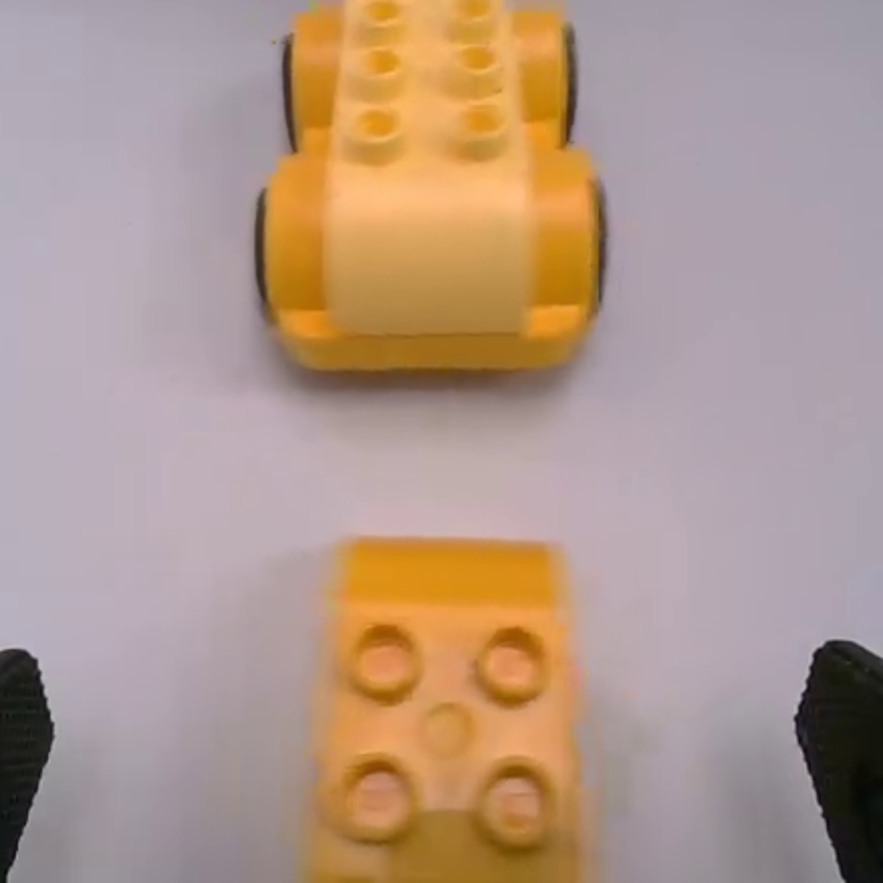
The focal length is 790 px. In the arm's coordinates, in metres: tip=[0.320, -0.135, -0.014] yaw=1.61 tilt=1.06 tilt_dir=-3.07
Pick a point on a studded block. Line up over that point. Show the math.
Studded block: pixel (446, 724)
Spot straight below the gripper: (427, 694)
Offset right in the image ~ 0.002 m
Offset up in the image ~ -0.004 m
Image right, in the arm's axes = (cos(yaw), sin(yaw)) = (cos(1.61), sin(1.61)) = (-0.039, 0.999)
Image up, in the arm's axes = (-sin(yaw), cos(yaw)) = (-0.999, -0.039)
Move = offset right * image right + offset up * image up = 0.002 * (-0.039, 0.999) + (-0.004) * (-0.999, -0.039) = (0.004, 0.002) m
Goal = tip + move = (0.320, -0.135) + (0.004, 0.002) = (0.324, -0.133) m
Length of the move = sqrt(0.004**2 + 0.002**2) = 0.004 m
Lined up to begin with (within 0.02 m)? 0.004 < 0.02, so yes
